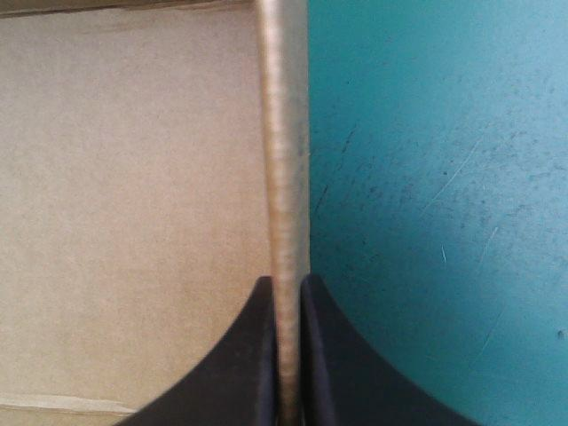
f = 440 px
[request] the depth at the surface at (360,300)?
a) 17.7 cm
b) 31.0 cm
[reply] b)
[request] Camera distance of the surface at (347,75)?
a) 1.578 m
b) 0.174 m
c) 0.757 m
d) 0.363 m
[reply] d)
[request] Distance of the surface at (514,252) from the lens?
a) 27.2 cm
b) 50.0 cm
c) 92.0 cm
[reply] a)
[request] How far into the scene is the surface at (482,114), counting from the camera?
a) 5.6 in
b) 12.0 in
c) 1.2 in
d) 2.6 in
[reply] b)
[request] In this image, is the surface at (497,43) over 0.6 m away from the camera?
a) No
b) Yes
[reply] a)
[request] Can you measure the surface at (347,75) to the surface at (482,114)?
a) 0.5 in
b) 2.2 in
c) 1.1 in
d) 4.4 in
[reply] d)
